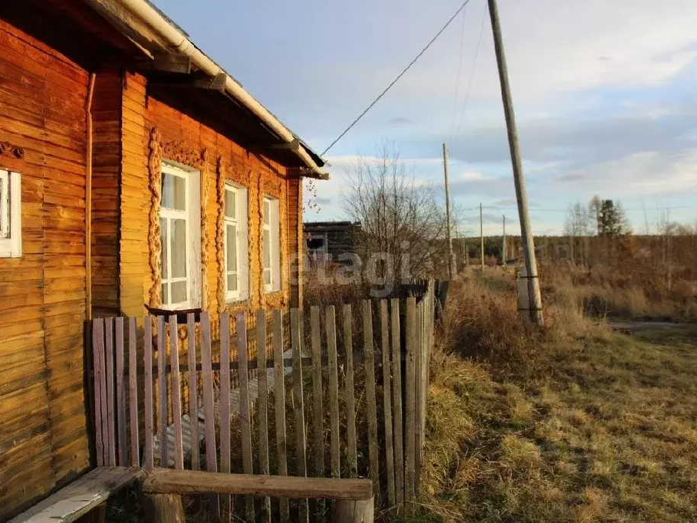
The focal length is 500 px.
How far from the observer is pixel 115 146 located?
3.87m

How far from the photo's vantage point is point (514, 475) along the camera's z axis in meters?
4.26

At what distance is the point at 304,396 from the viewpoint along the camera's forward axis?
15.1ft

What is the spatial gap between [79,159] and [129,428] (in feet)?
6.85

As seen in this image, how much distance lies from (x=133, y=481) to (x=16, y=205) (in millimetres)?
1978

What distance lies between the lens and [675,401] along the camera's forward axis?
21.1 ft

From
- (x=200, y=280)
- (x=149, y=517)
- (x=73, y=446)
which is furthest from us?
(x=200, y=280)

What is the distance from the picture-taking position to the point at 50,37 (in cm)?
344

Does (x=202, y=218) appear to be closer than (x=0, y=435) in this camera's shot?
No

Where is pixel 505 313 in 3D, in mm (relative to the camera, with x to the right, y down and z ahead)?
(3036, 1000, 9623)

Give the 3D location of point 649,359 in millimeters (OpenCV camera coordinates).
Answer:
(5193, 1685, 8587)

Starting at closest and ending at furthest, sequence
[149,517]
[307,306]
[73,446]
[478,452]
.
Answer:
[149,517]
[73,446]
[478,452]
[307,306]

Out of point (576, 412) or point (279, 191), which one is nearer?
point (576, 412)

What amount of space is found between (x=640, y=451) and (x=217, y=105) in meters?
5.65

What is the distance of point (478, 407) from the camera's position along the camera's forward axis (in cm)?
609

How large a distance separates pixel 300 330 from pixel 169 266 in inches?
100

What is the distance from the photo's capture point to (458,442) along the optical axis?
4.96 m

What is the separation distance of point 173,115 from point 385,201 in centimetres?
704

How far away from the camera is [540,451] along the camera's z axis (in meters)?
4.85

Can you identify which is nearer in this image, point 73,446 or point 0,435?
point 0,435

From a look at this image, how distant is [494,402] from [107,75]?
5523mm

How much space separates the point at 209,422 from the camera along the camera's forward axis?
3.29 metres

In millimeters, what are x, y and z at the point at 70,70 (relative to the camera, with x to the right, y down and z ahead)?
(-2053, -1415, 3676)
